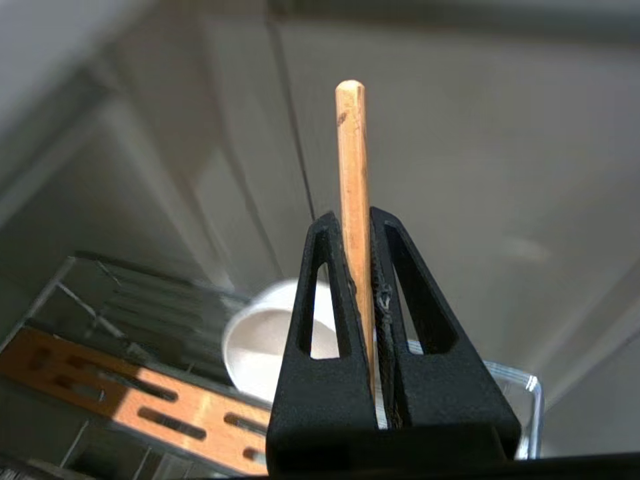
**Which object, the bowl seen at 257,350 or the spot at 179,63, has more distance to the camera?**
The bowl seen at 257,350.

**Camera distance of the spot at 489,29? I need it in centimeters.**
Approx. 23.4 centimeters.

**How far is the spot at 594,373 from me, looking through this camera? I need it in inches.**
Approx. 18.4 inches.

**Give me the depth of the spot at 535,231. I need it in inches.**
Approx. 13.5 inches.

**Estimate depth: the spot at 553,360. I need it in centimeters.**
Approx. 48.1 centimeters.

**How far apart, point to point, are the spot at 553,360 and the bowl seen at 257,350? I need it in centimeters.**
Approx. 33.5 centimeters.

